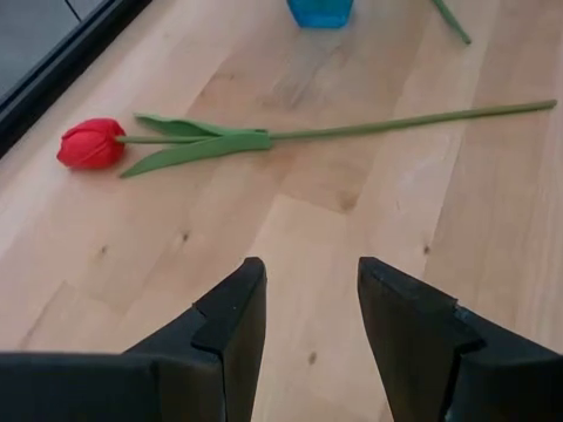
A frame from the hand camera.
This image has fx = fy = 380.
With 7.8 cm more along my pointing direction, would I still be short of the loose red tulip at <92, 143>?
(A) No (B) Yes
(B) Yes
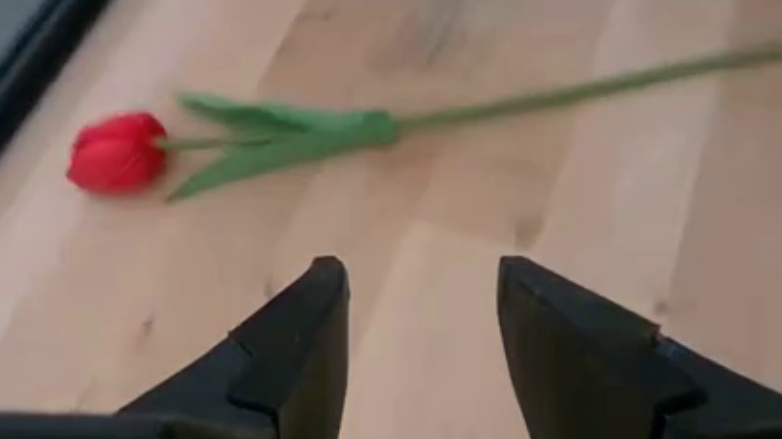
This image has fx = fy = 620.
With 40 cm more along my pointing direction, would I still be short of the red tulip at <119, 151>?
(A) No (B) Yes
(A) No
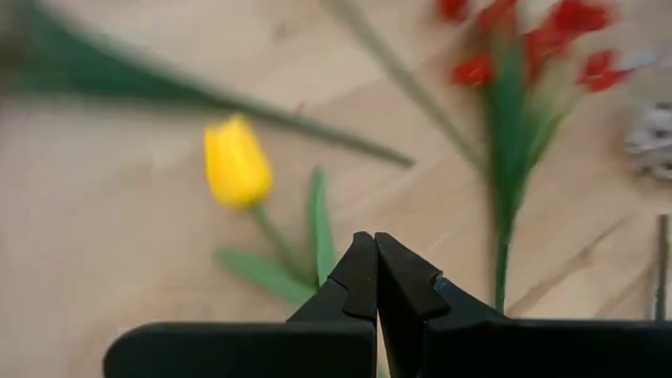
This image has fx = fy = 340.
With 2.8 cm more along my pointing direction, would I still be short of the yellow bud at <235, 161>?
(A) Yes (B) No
(A) Yes
